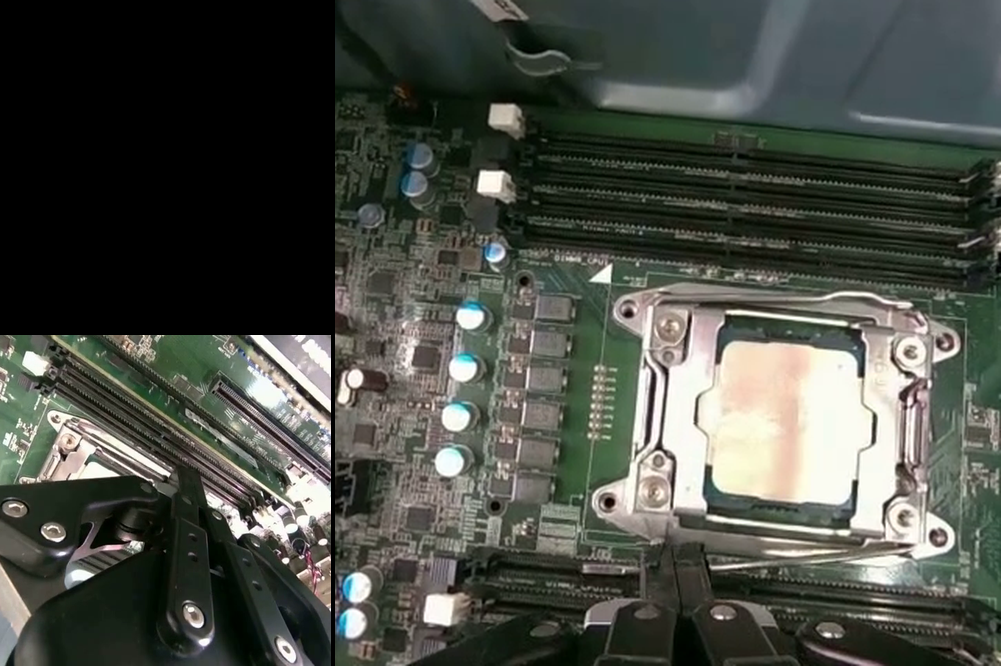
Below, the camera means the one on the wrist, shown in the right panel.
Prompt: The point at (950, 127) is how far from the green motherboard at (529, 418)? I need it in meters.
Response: About 0.152 m apart.

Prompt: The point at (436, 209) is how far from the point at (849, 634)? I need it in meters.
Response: About 0.157 m apart.

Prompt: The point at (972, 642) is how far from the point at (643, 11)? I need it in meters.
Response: About 0.185 m apart.

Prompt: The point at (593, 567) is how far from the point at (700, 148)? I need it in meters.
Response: About 0.125 m apart.

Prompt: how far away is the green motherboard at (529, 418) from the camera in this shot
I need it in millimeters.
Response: Somewhere near 171 mm.

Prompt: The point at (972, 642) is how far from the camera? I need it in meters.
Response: Around 0.169 m.

